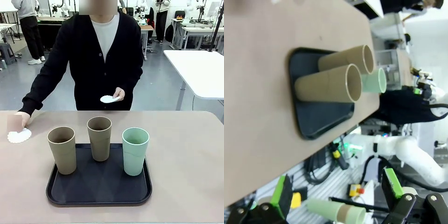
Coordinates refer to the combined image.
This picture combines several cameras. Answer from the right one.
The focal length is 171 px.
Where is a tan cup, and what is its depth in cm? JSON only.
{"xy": [329, 84], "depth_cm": 36.8}
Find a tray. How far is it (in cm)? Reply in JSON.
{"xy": [315, 117], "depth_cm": 51.2}
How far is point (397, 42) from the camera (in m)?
4.378
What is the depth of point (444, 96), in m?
0.750
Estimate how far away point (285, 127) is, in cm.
41.6
